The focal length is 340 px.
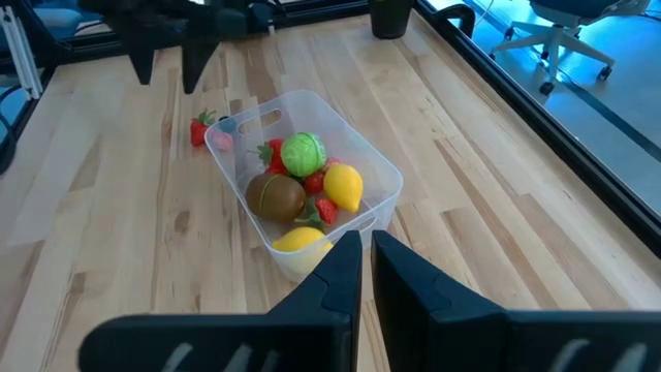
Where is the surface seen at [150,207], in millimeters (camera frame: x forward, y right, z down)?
(409, -228, 26)

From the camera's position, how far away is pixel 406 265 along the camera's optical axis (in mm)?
79

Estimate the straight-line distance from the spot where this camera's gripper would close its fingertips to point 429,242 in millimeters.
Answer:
272

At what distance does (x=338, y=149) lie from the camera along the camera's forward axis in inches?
16.22

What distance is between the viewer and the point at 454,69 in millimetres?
568

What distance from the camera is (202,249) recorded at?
0.37m

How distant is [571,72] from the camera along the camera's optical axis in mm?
1997

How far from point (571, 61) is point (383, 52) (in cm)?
206.7

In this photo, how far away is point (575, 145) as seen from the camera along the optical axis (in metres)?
0.42

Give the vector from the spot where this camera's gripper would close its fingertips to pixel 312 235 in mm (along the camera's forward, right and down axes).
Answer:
(192, -33, 26)

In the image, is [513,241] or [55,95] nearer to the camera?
[513,241]

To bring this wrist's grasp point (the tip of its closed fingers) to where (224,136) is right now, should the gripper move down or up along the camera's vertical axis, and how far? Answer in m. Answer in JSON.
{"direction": "up", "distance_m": 0.075}

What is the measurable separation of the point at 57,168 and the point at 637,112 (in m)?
2.36

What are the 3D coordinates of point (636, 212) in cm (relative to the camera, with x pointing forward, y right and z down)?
(35.7, 32.1, 2.9)

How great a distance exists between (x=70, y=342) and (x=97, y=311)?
0.03 meters

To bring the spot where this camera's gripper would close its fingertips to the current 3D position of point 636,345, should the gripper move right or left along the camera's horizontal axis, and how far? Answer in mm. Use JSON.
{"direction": "right", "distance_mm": 21}

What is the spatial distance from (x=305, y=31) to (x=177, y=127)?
1.097 feet

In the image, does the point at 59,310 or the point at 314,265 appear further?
the point at 59,310

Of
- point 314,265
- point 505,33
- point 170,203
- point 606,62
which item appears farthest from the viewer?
point 505,33

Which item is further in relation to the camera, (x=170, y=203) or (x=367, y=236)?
(x=170, y=203)

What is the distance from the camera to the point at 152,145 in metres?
0.48

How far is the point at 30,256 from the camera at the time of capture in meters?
0.37

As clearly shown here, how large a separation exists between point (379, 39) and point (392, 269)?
64.4cm

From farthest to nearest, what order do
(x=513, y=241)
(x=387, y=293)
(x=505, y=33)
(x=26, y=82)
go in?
(x=505, y=33) > (x=26, y=82) > (x=513, y=241) > (x=387, y=293)

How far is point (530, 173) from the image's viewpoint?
16.45 inches

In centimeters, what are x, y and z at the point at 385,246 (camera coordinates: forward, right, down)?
(9.2, 1.3, 1.7)

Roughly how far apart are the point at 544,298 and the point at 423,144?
229 mm
